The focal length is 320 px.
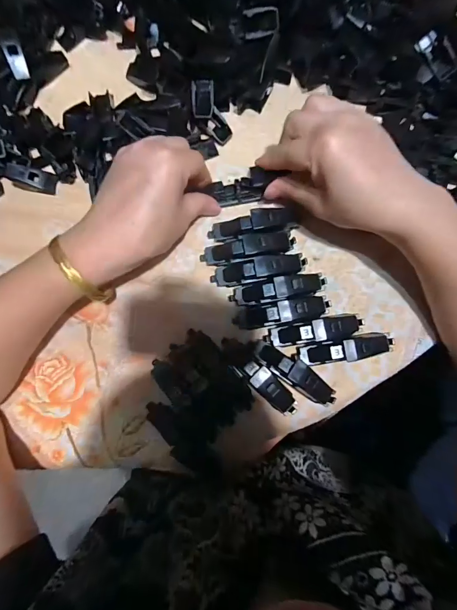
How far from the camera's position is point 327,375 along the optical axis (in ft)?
0.901

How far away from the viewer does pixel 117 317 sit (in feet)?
0.935

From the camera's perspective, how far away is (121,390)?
10.96 inches

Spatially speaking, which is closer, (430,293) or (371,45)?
(430,293)

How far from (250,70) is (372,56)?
10.8 cm

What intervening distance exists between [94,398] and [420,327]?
0.292 m

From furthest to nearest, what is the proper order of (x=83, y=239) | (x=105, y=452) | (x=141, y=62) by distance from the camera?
(x=141, y=62) > (x=105, y=452) > (x=83, y=239)

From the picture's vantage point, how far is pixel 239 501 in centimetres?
26.1

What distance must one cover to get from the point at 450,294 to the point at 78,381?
31.0 centimetres

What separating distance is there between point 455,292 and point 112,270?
248 mm

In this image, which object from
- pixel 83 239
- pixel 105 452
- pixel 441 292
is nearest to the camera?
pixel 83 239

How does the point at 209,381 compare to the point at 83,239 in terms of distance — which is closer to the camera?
the point at 83,239

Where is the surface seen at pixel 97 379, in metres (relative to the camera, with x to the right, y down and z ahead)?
(-0.116, 0.065, 0.281)

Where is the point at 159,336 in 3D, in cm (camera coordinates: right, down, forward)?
(-6.1, 2.7, 28.1)

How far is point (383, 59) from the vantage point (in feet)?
0.919

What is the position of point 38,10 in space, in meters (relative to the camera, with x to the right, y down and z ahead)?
(-0.178, -0.276, 0.299)

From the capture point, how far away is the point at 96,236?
0.213 meters

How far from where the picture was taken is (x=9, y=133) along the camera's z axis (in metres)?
0.298

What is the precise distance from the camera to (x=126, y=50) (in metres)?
0.311

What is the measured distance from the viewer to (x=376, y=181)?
0.690ft

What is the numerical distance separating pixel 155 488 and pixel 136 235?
235mm

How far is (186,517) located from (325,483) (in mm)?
177

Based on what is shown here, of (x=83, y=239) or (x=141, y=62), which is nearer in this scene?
(x=83, y=239)
